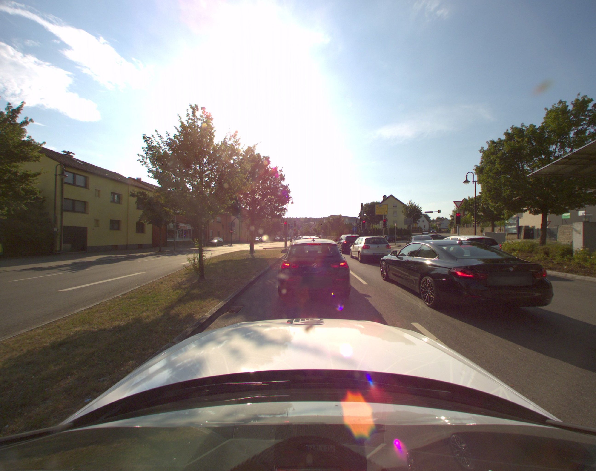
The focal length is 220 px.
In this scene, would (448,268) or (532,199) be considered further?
(532,199)

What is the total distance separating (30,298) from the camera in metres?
5.68

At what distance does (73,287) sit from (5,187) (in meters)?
10.3

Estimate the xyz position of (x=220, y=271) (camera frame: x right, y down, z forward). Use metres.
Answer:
(-3.19, 1.46, 8.71)

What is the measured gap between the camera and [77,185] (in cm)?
1904

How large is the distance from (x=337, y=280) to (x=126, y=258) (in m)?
18.3

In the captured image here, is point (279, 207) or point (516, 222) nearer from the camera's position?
point (279, 207)

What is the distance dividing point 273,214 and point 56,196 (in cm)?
1666

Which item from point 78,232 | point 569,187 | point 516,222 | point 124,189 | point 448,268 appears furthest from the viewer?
point 516,222

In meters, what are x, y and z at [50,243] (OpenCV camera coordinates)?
(-19.51, 0.69, 17.27)

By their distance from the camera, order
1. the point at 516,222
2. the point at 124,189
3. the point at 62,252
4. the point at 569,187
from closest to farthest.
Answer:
the point at 569,187
the point at 62,252
the point at 124,189
the point at 516,222

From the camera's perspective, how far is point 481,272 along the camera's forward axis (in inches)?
154

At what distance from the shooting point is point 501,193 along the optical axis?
43.4 feet

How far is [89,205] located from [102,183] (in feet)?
8.25

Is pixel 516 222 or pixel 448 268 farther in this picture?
pixel 516 222

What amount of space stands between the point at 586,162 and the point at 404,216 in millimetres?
60894

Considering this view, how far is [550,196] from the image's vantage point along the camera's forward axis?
12.5 metres

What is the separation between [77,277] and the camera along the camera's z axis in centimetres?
892

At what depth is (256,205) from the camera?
15142mm

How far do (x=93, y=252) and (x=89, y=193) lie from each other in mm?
5197

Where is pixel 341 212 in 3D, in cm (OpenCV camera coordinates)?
(1092, -595, 6250)

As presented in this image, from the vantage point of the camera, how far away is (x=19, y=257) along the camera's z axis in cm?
1621

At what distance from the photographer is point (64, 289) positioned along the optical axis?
6690 millimetres
